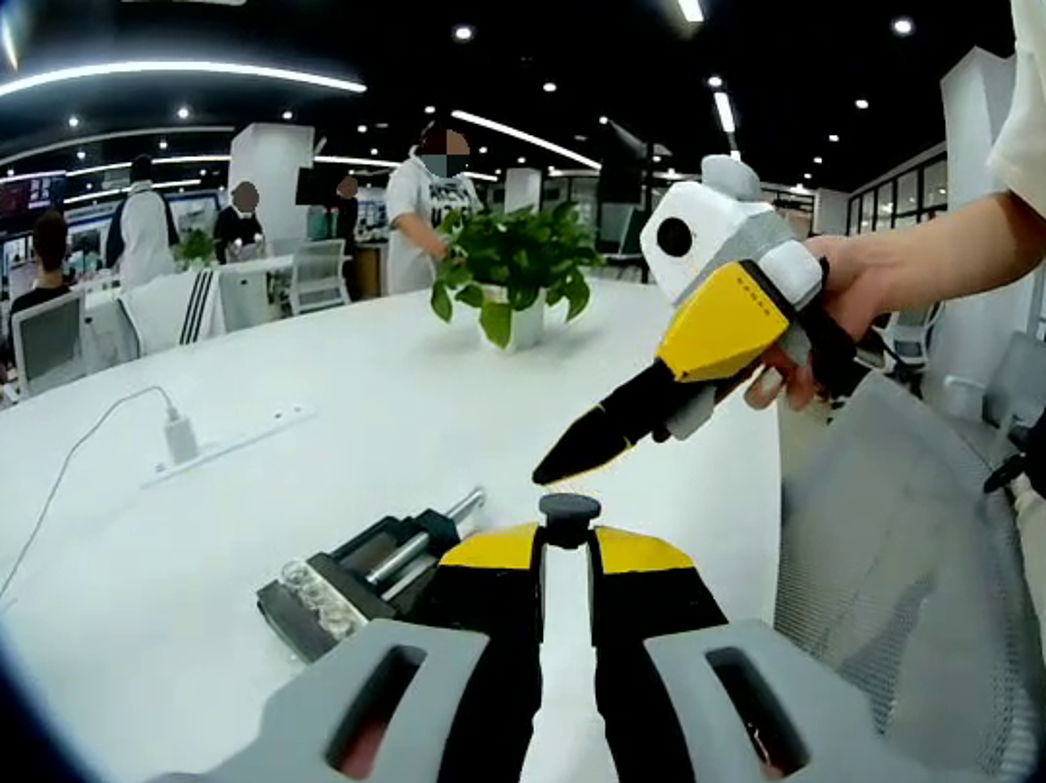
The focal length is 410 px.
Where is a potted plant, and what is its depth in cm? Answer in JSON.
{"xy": [515, 261], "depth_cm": 72.3}
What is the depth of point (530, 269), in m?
0.727
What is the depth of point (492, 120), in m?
4.723
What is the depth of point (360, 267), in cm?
374.9
